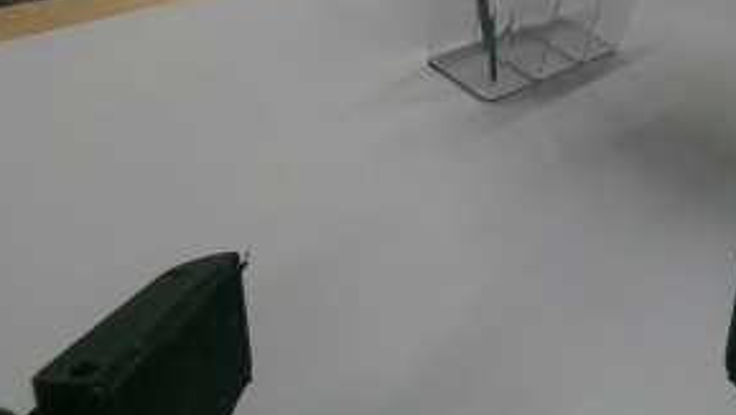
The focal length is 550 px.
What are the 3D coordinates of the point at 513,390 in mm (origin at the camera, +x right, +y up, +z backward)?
(52, -65, -188)

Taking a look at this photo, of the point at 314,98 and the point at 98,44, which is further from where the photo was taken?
the point at 98,44

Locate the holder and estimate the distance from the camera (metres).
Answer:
(541, 16), 0.296 metres

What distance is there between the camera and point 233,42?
363 mm

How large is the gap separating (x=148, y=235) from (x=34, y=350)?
60mm

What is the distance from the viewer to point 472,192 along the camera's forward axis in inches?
10.38

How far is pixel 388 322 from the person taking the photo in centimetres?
21.0

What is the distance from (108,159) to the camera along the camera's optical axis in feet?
0.92

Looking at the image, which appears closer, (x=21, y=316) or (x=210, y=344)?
(x=210, y=344)

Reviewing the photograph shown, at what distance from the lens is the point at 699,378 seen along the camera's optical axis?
18.9 cm

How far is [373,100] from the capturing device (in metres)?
0.32

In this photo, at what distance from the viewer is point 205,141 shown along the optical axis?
0.952 feet

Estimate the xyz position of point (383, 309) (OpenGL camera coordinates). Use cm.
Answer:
(0.6, -4.0, -21.4)

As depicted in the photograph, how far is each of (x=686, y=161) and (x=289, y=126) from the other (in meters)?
0.21

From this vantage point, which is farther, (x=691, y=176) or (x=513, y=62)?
(x=513, y=62)

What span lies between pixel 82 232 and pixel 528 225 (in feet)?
0.63

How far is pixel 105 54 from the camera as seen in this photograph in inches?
13.65

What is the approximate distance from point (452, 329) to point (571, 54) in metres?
0.21
